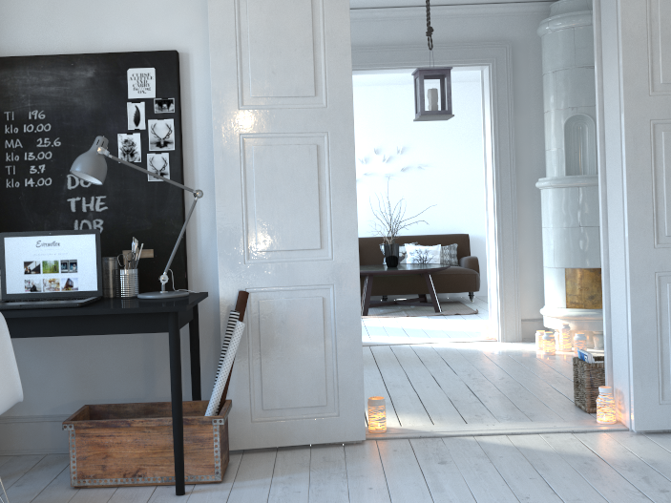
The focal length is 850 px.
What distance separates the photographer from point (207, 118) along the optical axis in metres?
4.05

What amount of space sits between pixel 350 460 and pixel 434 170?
7666mm

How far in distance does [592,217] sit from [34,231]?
4348 millimetres

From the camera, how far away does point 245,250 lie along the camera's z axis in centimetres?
392

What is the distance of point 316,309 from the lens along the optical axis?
13.1 ft

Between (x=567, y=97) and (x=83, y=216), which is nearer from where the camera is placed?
(x=83, y=216)

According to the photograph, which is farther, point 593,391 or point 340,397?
point 593,391

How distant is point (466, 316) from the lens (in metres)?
9.02

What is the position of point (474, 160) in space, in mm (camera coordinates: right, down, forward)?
(1821, -1188, 11094)

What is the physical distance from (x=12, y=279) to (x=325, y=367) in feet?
4.81

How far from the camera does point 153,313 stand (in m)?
3.36

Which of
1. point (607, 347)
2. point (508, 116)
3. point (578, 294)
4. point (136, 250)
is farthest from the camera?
point (508, 116)

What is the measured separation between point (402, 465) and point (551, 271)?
11.4 feet

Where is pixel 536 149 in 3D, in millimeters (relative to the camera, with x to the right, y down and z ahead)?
(1688, -858, 7124)

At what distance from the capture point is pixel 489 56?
23.1 feet

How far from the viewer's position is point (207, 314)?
409 cm

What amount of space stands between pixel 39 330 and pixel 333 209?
1428 mm

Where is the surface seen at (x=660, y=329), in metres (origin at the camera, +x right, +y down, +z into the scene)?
(1.54, 0.37, 4.05)

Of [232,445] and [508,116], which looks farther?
[508,116]

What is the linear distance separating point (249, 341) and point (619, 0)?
2360 mm

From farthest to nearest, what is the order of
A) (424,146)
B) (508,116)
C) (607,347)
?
1. (424,146)
2. (508,116)
3. (607,347)

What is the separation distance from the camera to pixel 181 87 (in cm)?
405

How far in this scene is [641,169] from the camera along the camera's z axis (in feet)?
13.2
